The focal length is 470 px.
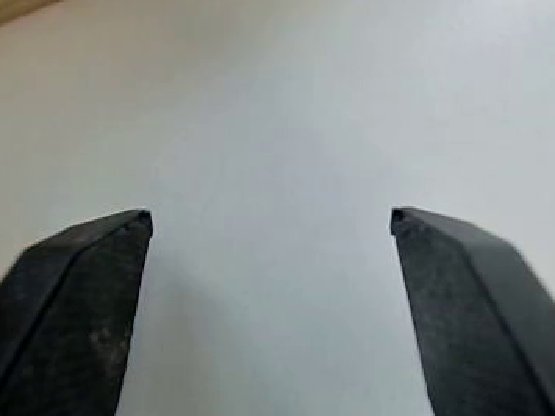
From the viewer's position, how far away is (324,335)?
108 millimetres

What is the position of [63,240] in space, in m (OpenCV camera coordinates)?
(-0.034, 0.005, 0.076)

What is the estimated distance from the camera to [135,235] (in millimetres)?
90

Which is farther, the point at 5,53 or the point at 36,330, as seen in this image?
the point at 5,53

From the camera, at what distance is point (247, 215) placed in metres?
0.119

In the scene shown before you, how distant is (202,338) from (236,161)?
0.152 ft

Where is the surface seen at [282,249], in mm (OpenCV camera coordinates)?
(1, 10, 116)

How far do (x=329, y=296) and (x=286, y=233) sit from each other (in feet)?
0.060

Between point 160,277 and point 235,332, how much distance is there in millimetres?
21

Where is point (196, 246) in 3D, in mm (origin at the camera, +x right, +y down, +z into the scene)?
(-19, 9, 113)

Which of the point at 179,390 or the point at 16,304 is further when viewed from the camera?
the point at 179,390

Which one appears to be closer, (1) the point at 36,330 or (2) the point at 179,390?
(1) the point at 36,330

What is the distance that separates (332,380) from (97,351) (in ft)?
0.166

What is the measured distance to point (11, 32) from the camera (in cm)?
13.2

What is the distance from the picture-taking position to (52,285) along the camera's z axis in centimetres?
6.5

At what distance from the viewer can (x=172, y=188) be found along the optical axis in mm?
119

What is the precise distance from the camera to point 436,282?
7.9 cm

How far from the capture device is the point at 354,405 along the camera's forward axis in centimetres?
10.2

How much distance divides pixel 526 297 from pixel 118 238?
0.065 meters

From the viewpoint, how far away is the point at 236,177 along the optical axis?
0.123 meters

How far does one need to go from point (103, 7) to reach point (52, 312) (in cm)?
11.1
